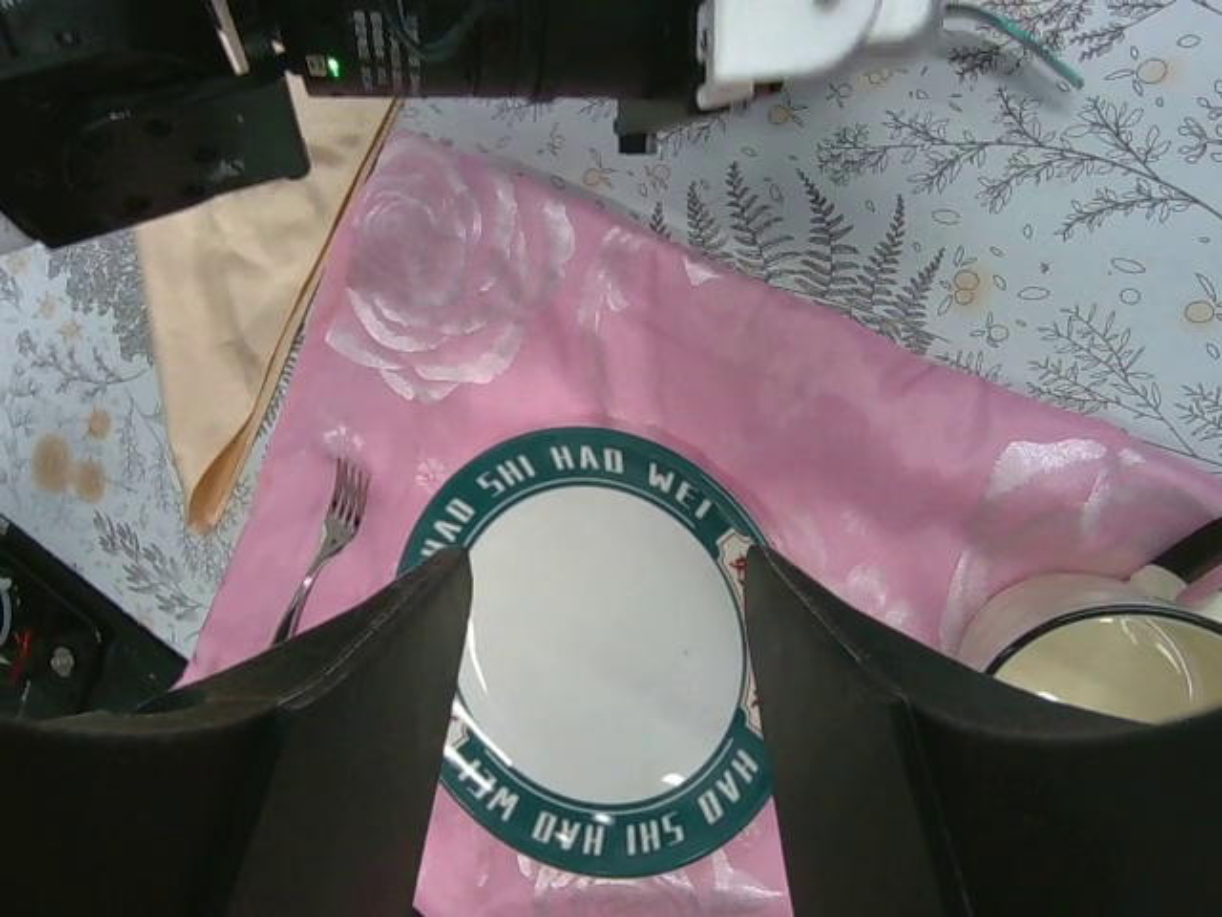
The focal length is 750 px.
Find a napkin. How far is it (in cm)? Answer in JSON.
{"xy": [489, 310], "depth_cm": 36.0}
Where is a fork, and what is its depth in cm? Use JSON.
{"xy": [350, 491], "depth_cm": 40.2}
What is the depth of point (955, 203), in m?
0.29
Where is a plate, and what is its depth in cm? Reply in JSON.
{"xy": [604, 746], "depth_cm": 34.3}
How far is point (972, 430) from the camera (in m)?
0.28
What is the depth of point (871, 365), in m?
0.29
